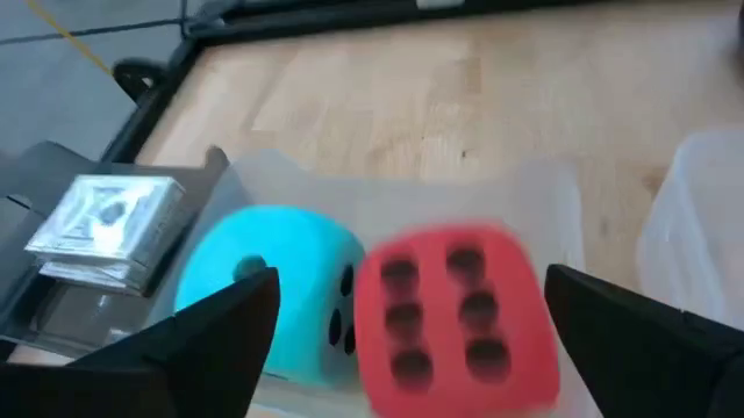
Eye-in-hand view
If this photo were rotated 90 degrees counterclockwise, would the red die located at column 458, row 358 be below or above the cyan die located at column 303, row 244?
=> above
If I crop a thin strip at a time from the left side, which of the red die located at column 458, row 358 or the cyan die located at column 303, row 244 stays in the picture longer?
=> the red die
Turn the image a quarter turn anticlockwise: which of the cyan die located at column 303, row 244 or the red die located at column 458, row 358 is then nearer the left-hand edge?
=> the cyan die
